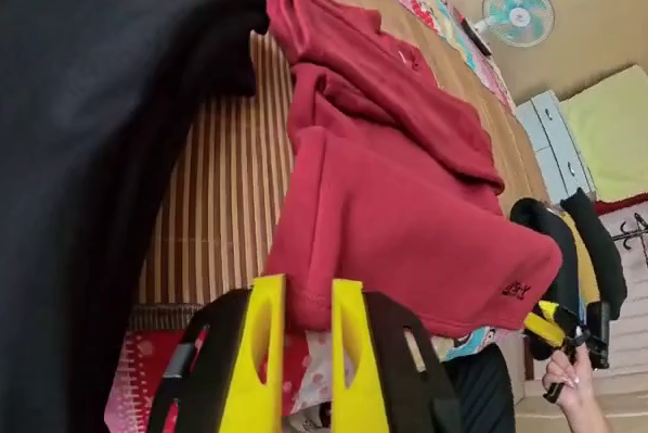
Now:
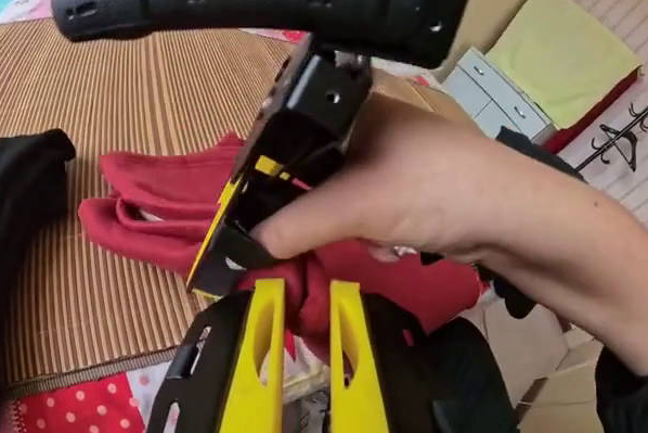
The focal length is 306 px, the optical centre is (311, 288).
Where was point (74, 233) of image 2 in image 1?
[247, 120]
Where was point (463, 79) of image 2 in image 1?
[531, 115]
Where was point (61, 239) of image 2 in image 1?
[232, 123]
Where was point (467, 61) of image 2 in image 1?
[541, 100]
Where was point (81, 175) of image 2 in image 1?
[260, 58]
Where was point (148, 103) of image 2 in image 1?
hidden
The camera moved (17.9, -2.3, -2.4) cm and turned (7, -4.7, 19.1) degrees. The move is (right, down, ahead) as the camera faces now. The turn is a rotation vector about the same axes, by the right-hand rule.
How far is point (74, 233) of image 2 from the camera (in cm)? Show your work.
Same point in image 1: (247, 120)
Lens distortion: too large to triangulate
Depth: about 25.1 cm
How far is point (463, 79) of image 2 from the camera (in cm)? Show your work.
Same point in image 1: (531, 115)
Lens distortion: too large to triangulate
Depth: about 173.2 cm
